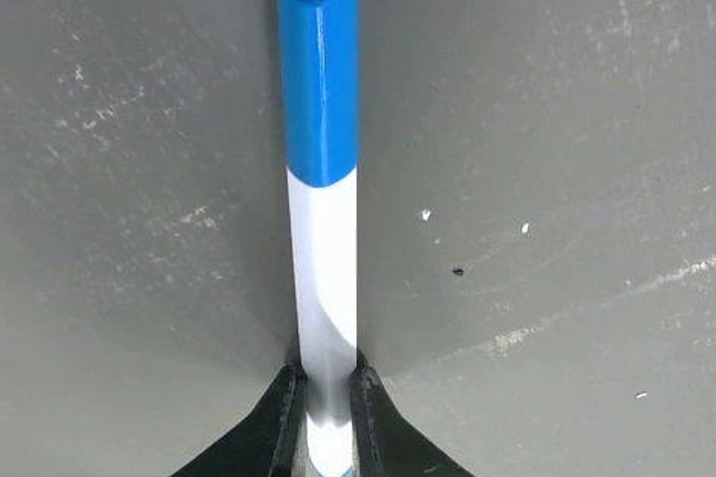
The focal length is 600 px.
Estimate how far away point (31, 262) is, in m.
0.126
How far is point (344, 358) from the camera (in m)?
0.134
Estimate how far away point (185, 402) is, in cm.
15.6
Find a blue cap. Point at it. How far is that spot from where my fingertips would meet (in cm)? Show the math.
Where the fingertips would meet: pixel (328, 379), depth ≈ 14.9 cm
Blue cap: pixel (318, 9), depth ≈ 8.6 cm
Forward = object depth - fingertip depth = 8.6 - 14.9 = -6.3 cm
Right of the fingertips ≈ -0.2 cm
Down from the fingertips ≈ -6.2 cm
Distance = sqrt(forward^2 + right^2 + down^2) = sqrt((-6.3)^2 + (-0.2)^2 + (-6.2)^2) = 8.8 cm
